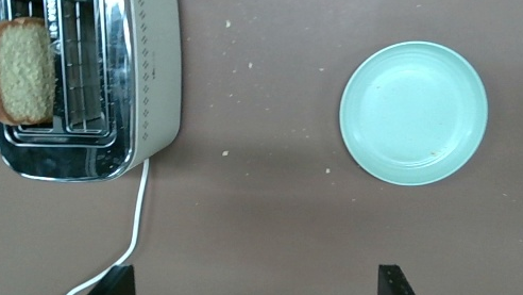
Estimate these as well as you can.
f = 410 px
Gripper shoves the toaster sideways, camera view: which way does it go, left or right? Left.
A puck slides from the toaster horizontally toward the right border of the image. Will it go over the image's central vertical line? Yes.
